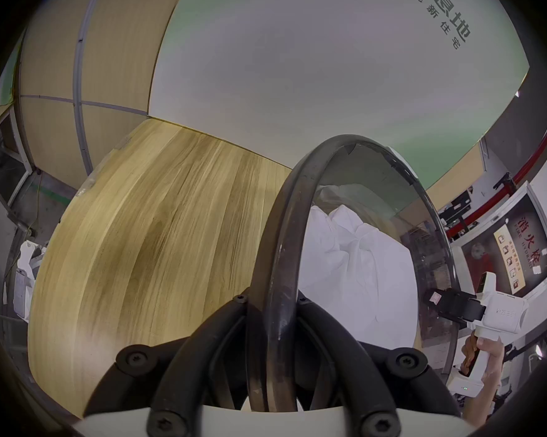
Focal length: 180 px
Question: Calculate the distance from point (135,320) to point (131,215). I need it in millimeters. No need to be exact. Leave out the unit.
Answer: 198

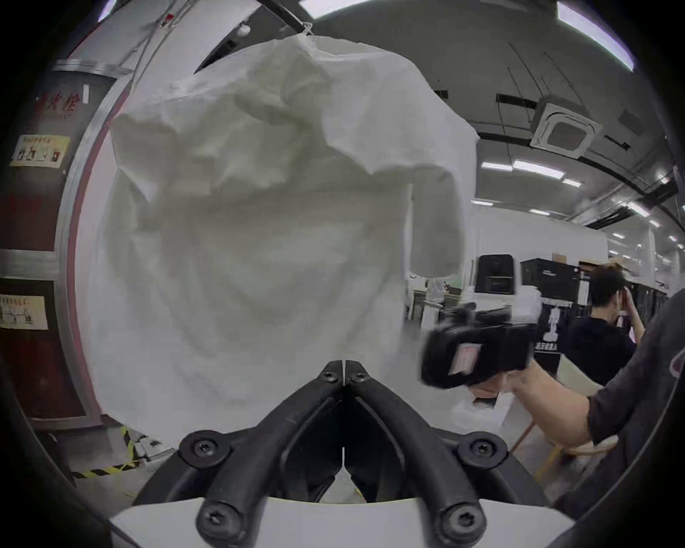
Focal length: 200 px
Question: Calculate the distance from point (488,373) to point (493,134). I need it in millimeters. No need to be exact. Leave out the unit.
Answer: 4515

